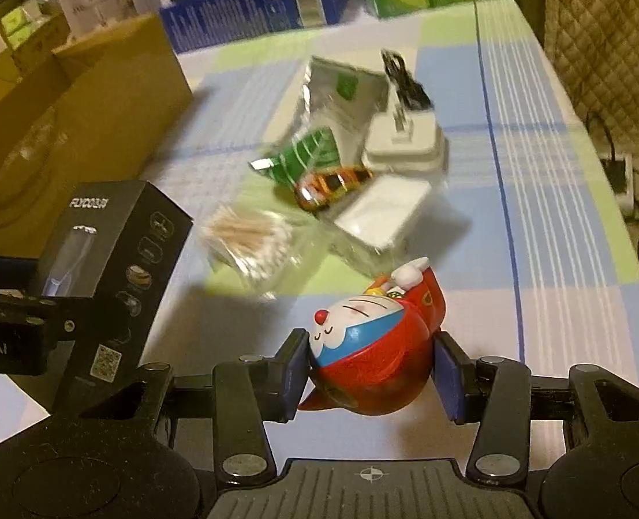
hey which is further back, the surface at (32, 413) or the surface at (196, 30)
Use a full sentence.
Between the surface at (32, 413) and the surface at (196, 30), the greater distance from the camera belongs to the surface at (196, 30).
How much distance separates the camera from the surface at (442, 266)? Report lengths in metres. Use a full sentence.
From the viewpoint of this photo, the surface at (442, 266) is 0.283 metres away.
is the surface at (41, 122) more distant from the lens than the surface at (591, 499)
yes
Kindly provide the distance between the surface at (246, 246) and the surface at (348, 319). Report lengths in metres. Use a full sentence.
Measured point to point, the surface at (246, 246) and the surface at (348, 319) are 0.192 metres apart.
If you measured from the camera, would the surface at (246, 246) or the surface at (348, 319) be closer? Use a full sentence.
Between the surface at (246, 246) and the surface at (348, 319), the one closer to the camera is the surface at (348, 319).
